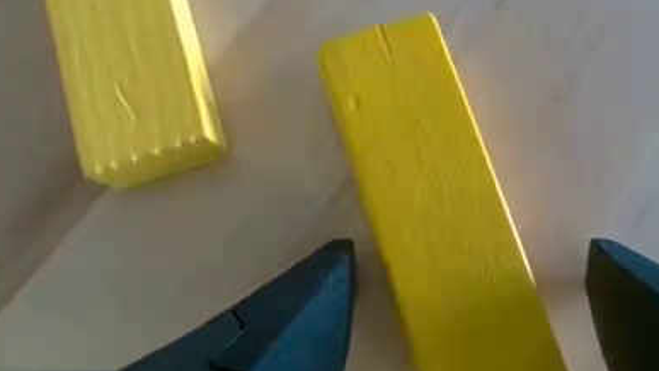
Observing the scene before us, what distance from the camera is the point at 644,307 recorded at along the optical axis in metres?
0.077

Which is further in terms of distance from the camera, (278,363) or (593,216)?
(593,216)

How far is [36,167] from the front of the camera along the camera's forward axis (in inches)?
4.64

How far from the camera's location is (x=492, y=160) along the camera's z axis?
0.347 feet

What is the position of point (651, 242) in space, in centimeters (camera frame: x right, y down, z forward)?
(6.2, 1.1, 9.8)

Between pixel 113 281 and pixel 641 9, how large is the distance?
119 mm

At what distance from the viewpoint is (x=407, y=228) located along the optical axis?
9.6cm

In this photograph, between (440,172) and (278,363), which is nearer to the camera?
(278,363)

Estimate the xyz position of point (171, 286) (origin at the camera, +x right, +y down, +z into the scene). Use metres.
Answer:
(-0.029, 0.019, 0.109)

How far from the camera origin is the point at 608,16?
0.356 ft

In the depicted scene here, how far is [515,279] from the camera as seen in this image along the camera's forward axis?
91 mm

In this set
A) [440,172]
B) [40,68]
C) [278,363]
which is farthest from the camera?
[40,68]

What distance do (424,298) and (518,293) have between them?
0.016m

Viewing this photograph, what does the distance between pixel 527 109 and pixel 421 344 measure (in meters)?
0.051

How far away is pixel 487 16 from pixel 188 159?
67mm

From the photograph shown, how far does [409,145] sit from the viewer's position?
98 millimetres

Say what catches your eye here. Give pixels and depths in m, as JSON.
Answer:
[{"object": "yellow block", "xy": [440, 288], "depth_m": 0.093}]

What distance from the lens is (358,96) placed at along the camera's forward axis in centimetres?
10.2
